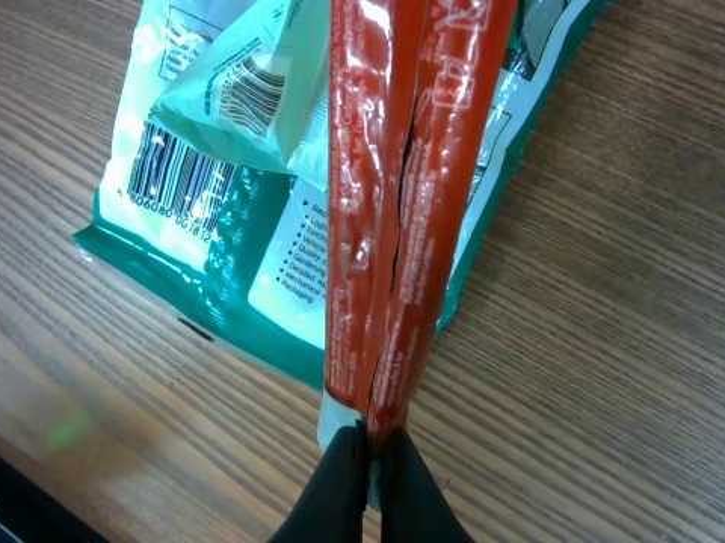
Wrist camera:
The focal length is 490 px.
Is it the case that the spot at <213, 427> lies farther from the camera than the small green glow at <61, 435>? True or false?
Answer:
False
